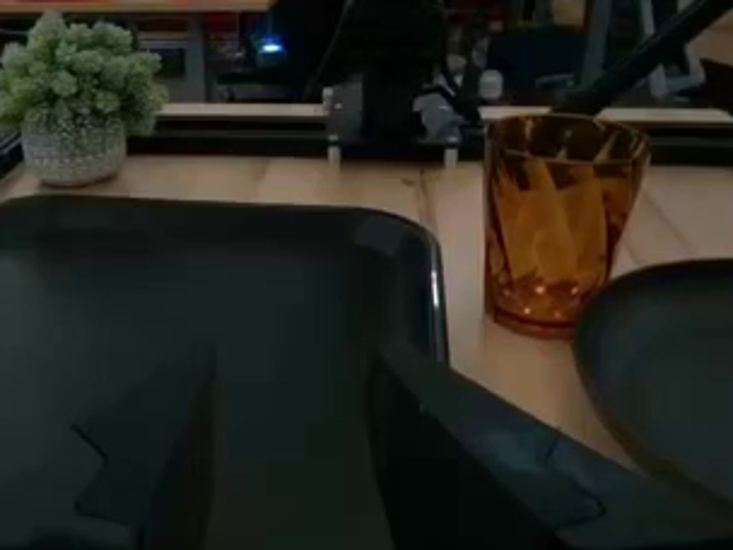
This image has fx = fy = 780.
What distance is the surface at [413, 27] from the camera at in centimetres?
Answer: 69.9
What is the distance between the surface at [157, 498] and the surface at [693, 493], measured point to point in centimetres?
Answer: 33.3
What depth would a depth sensor at the camera report for the surface at [157, 498] in centimetres?
Answer: 6.2
What's the depth of the surface at [509, 66] in this frame in centimetres?
Answer: 240.9
Say the depth of the surface at [693, 493]. Report lengths in centimetres.
Answer: 35.1
How distant is the surface at [724, 264] from the surface at [591, 502] in centimetres?
Answer: 46.3
the surface at [628, 32] further than 500 centimetres from cam
Answer yes or no.
Answer: no
how about the surface at [724, 264], is it farther than 80 centimetres from the camera
Answer yes or no.
Answer: no
